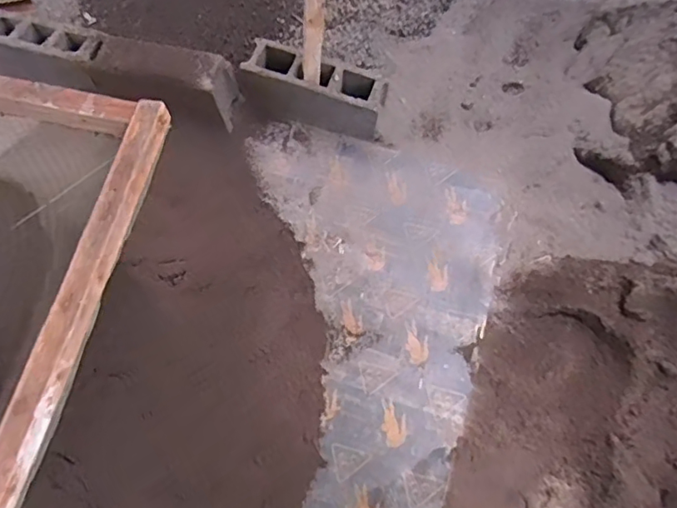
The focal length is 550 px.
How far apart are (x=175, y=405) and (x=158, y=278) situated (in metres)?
0.254

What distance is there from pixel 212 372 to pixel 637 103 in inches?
45.38

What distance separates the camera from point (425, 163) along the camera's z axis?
4.975 feet

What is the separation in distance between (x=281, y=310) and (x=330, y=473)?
379 millimetres

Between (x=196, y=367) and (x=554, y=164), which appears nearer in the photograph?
(x=196, y=367)

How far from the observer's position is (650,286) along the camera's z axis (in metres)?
1.224

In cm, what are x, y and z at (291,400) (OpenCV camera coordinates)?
(-10.6, 32.3, 120.4)

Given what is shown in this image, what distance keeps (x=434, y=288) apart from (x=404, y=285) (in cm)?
7.5

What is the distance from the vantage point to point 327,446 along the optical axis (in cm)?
122.4

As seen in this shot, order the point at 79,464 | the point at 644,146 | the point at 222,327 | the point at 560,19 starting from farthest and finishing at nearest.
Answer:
the point at 560,19
the point at 644,146
the point at 222,327
the point at 79,464

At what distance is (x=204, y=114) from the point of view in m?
1.475

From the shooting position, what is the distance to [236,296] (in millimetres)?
1216

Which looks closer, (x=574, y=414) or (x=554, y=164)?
(x=574, y=414)

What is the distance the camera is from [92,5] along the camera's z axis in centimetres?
171.6

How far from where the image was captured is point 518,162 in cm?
148.2

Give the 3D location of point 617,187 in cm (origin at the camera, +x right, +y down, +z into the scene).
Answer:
(68.2, -16.2, 137.4)

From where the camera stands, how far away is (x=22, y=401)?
705 mm

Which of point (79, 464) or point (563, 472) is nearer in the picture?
point (79, 464)

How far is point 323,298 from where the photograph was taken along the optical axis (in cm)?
136.9

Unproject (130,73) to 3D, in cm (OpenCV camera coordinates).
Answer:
(-57.5, -49.7, 148.1)

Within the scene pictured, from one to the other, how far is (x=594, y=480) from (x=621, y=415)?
0.147 metres

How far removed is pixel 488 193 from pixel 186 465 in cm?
99.5

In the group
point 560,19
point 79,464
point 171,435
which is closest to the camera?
point 79,464
